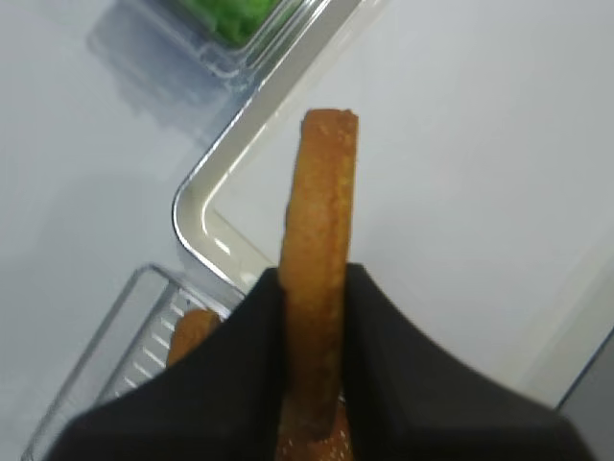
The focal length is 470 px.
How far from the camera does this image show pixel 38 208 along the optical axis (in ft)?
1.077

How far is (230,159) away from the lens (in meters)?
0.315

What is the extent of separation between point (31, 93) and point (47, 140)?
0.036m

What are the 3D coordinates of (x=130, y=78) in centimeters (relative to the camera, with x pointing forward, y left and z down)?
(33.1, 12.4, -9.1)

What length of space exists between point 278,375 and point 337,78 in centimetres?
25.6

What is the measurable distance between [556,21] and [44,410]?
428mm

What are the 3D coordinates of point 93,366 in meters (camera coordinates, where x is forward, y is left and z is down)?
(0.317, 0.144, 0.105)

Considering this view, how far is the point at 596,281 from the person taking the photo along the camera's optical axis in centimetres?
29.7

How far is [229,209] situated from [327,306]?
224 millimetres

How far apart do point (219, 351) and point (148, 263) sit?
260 mm

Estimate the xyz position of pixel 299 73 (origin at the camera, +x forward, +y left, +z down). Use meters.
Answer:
(0.320, 0.006, -0.092)

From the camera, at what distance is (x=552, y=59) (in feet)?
1.021

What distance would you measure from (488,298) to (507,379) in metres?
0.051

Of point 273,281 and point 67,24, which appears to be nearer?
point 273,281

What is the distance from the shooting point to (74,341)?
0.319 m

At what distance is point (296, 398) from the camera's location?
0.349ft

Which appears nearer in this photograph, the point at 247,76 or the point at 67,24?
the point at 247,76

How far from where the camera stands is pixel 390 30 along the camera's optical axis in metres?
0.320

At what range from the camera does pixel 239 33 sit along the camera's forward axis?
26.0 centimetres

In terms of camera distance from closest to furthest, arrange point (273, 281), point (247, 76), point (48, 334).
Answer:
point (273, 281) < point (247, 76) < point (48, 334)

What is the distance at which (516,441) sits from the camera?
50mm

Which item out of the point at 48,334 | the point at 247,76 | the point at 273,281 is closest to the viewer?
the point at 273,281
